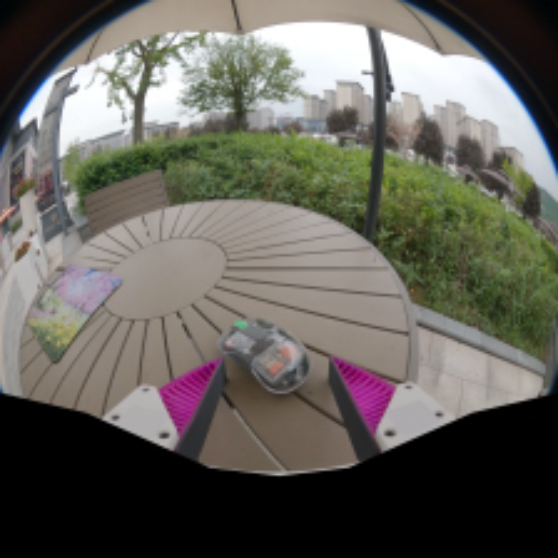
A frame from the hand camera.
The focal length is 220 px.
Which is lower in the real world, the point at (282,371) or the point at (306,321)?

point at (306,321)

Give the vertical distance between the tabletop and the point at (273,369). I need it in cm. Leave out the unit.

2.4

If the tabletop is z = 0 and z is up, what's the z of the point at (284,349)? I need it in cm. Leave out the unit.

2.9

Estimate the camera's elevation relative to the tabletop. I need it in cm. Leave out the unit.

19.9

